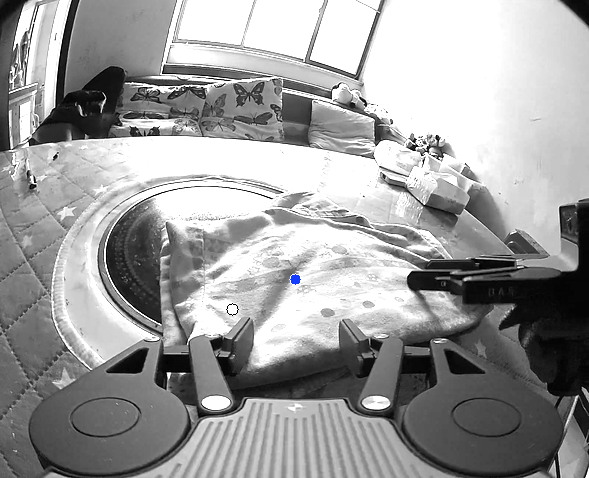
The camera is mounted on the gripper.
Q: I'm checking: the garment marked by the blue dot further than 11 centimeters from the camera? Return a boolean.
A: true
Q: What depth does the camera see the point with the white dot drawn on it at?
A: 17.5 centimeters
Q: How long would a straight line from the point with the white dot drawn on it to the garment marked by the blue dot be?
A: 5.6 centimeters
